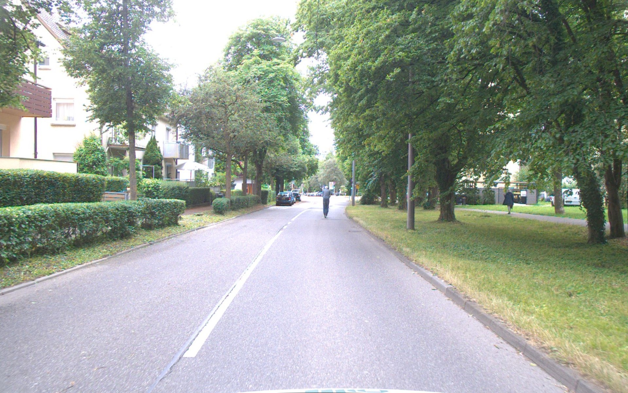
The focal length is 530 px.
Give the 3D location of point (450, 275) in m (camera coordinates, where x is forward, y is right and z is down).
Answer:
(8.76, 2.18, 1.31)

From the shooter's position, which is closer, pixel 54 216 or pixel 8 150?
pixel 54 216

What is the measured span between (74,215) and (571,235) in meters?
16.2

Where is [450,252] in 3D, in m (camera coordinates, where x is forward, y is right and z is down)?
(12.65, 3.16, 1.36)

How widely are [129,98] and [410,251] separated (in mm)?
9697

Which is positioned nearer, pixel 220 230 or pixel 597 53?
pixel 597 53

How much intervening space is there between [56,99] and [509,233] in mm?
24239

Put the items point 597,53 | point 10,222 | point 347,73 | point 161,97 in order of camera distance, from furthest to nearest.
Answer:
point 161,97 → point 347,73 → point 597,53 → point 10,222

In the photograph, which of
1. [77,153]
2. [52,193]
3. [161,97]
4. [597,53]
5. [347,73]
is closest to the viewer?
[597,53]

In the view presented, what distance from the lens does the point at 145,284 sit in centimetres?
859

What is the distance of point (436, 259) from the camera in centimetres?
1083

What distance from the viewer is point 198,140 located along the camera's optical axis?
31621 mm

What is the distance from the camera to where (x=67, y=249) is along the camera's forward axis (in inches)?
443

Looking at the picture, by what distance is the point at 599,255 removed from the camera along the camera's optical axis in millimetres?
12975

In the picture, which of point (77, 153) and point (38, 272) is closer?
point (38, 272)

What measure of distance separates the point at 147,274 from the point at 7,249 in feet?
7.67

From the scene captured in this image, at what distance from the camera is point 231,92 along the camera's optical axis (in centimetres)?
3348

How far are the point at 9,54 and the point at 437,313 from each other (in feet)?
22.9

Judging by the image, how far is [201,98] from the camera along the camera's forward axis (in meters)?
30.8

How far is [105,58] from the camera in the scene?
15387 mm

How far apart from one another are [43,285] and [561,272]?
8604 mm

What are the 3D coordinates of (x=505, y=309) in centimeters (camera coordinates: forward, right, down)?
(629, 222, 132)

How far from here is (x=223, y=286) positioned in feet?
28.2
